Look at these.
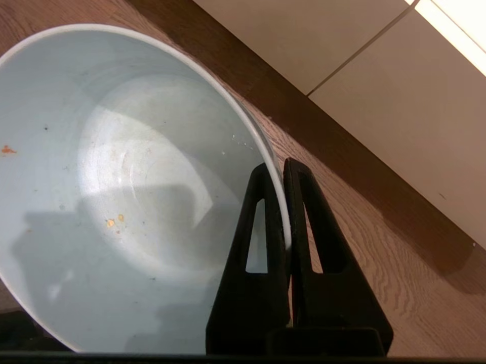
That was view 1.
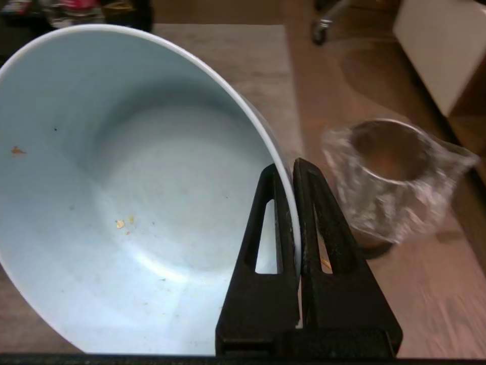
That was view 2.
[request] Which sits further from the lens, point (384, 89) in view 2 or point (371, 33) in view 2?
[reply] Point (371, 33) in view 2.
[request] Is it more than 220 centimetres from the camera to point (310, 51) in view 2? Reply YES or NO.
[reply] NO.
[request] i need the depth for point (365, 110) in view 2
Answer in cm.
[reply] ~124.9 centimetres.
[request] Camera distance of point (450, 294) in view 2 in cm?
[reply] ~78.0 centimetres.
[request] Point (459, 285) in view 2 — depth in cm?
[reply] ~79.1 centimetres.
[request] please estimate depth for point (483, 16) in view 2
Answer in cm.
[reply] ~84.3 centimetres.
